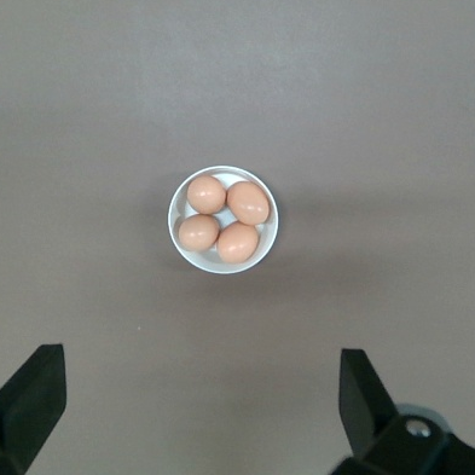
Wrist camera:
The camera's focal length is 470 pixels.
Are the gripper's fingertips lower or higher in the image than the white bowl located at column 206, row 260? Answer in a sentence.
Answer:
In the image, the gripper's fingertips appear lower than the white bowl located at column 206, row 260.
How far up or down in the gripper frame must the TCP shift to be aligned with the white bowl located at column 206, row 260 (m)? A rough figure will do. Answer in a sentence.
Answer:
It's 0.06 m down.
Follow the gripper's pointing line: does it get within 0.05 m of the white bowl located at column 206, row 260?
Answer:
No.
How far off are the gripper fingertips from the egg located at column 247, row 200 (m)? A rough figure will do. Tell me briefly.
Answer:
0.34 m away.
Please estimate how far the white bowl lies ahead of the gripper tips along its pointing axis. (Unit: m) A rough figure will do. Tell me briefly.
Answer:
0.35 m more.
